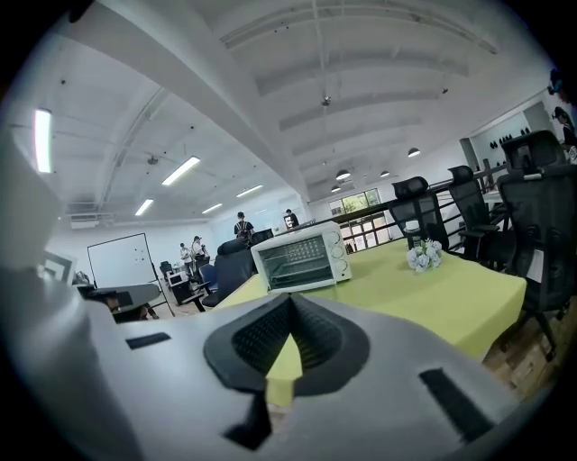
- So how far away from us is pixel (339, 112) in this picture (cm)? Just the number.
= 291.7
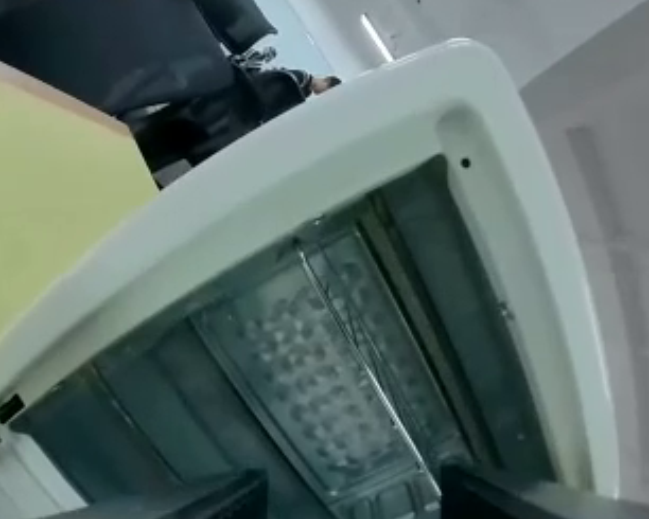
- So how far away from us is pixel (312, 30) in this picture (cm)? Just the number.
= 468.8
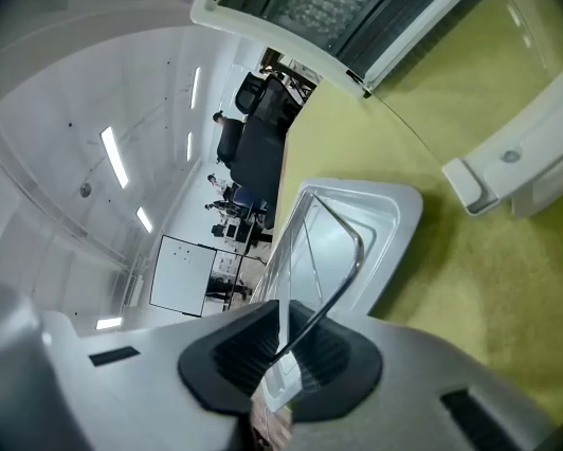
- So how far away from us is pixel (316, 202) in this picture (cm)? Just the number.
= 26.5
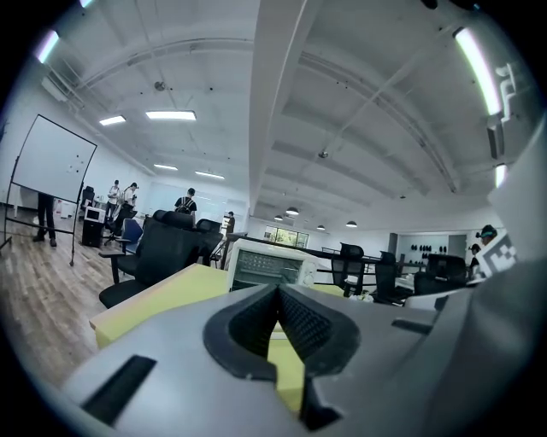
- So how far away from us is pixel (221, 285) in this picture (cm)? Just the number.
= 66.7
